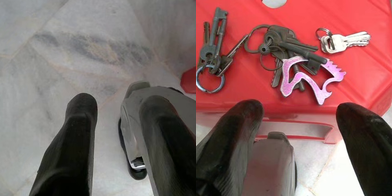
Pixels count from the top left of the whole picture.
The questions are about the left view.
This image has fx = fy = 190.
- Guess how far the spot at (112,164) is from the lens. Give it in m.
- Roughly 0.558 meters from the viewpoint.
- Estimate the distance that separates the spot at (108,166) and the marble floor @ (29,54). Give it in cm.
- 42.5 centimeters or so.
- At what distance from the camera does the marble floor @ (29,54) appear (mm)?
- Roughly 583 millimeters.
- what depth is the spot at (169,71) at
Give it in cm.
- About 53.9 centimeters from the camera.
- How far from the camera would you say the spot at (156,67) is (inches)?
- About 21.4 inches.
